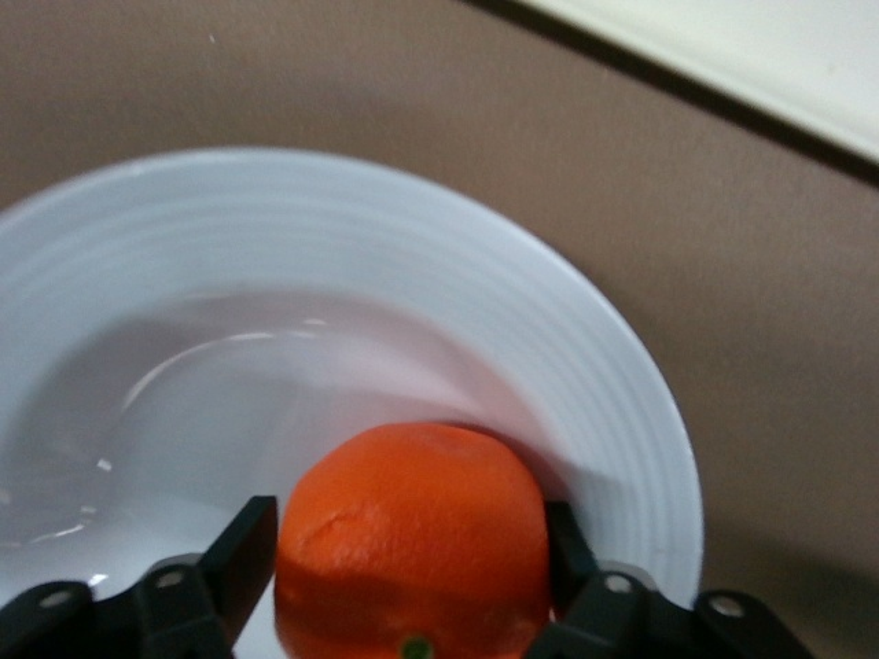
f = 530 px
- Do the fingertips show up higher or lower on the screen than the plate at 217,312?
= Lower
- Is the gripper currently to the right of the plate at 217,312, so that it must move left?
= Yes
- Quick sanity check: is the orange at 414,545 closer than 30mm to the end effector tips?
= No
